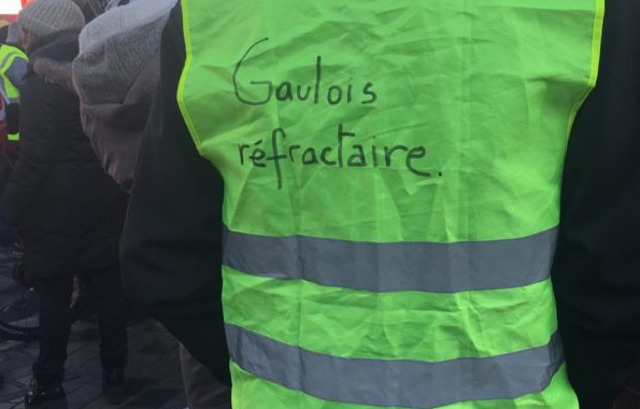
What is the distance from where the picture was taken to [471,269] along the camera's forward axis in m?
1.20

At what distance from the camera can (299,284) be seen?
1.28m

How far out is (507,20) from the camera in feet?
3.80

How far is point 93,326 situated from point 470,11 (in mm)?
5145

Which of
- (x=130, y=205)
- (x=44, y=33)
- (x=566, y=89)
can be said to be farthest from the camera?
(x=44, y=33)

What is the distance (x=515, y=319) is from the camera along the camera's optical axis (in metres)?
1.22

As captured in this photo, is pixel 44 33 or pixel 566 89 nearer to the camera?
pixel 566 89

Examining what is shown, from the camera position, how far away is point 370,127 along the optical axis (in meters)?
1.21

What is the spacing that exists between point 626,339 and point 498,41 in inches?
20.3

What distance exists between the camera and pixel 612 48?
3.82ft

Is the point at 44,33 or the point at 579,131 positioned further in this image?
the point at 44,33

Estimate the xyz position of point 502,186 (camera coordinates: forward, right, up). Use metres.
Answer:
(1.18, 0.26, 0.02)

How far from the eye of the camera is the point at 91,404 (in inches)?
177

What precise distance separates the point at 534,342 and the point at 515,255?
141 mm

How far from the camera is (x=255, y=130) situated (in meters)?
1.28

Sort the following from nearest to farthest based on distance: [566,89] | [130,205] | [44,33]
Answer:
[566,89], [130,205], [44,33]

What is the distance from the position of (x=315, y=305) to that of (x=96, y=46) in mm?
1534

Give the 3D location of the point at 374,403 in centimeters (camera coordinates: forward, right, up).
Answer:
(123, 8, -29)

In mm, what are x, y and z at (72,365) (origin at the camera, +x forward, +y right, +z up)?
(5083, -1454, -947)

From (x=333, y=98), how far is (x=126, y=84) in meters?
1.48

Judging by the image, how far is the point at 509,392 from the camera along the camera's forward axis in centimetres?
123

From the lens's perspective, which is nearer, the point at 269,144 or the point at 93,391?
the point at 269,144

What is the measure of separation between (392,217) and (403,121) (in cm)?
14
